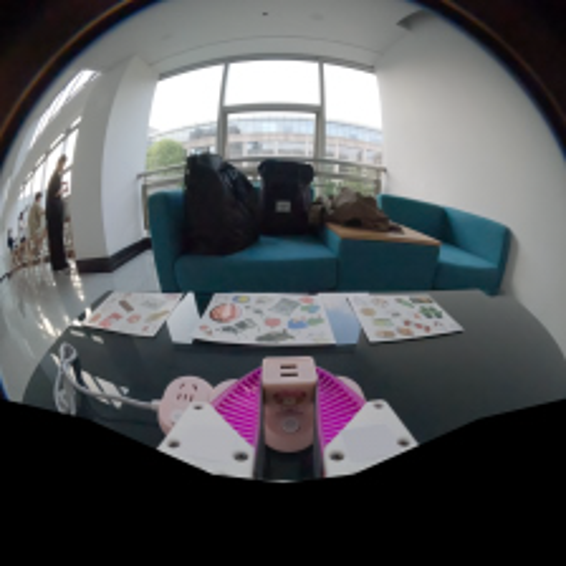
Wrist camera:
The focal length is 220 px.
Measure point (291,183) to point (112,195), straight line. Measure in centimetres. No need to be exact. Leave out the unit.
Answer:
221
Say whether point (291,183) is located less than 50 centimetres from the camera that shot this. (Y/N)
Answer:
N
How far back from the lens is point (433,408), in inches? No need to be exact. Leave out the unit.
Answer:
7
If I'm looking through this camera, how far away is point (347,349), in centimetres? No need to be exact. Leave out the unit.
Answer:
29
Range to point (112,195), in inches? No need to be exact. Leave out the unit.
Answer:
71
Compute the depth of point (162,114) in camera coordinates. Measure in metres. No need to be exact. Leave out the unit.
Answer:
2.12
